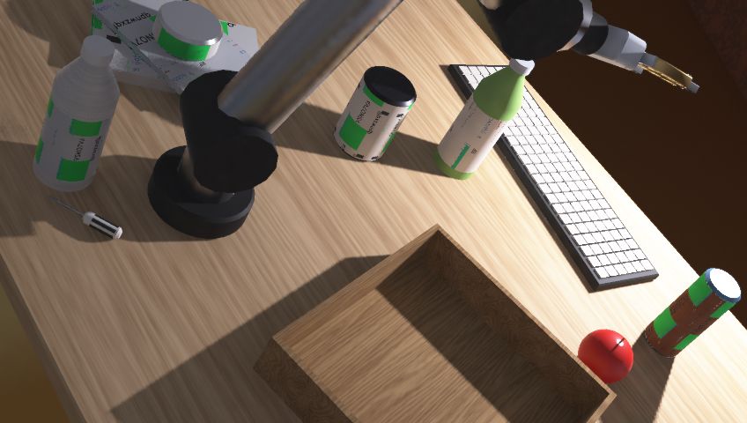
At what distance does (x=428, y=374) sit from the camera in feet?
3.419

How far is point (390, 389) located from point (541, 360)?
20.5cm

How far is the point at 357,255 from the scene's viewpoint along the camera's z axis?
1123mm

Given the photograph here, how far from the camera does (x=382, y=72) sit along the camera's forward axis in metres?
1.199

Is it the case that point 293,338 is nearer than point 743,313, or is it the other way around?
point 293,338

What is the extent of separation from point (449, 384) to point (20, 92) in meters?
0.590

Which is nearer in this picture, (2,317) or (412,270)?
(412,270)

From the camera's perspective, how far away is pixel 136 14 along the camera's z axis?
1.202 metres

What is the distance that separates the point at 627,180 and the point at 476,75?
6.448 ft

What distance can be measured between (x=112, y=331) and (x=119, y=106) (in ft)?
1.062

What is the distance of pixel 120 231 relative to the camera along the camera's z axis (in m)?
0.980

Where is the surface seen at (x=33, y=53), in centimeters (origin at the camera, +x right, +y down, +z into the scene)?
(-40.7, -18.9, 111.8)

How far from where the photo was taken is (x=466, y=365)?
107.5 centimetres

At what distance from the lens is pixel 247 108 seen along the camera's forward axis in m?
0.943

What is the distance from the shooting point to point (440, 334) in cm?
109.0

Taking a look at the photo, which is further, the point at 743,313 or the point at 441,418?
the point at 743,313

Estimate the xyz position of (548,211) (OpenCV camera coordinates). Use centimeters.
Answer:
(24.7, 0.1, 132.2)
